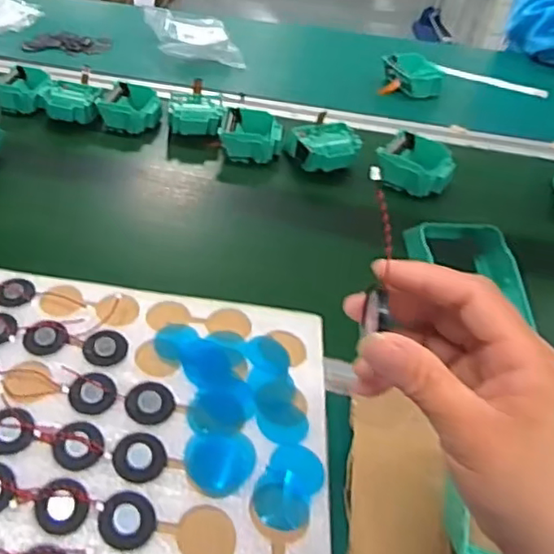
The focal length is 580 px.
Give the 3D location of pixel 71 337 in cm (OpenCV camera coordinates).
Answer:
(-16.0, 4.7, 43.4)

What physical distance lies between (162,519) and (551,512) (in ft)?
0.675

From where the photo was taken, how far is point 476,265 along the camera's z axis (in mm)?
695

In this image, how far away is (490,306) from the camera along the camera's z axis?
0.283 meters

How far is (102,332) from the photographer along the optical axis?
441 millimetres

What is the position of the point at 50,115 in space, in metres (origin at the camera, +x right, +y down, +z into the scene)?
(-0.326, -0.233, 0.772)

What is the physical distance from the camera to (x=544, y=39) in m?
1.093

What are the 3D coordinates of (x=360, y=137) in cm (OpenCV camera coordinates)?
(9.8, -18.4, 78.9)

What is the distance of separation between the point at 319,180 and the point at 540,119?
411mm

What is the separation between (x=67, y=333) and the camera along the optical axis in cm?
43.5

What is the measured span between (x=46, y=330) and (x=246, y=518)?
7.76 inches

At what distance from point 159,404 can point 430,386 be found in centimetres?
20.4

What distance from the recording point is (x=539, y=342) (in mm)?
277

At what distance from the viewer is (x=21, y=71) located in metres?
0.829

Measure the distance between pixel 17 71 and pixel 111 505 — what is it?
0.729 meters

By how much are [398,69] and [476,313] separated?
2.504ft

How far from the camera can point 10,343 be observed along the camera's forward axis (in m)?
0.420

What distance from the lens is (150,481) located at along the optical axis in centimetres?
37.4
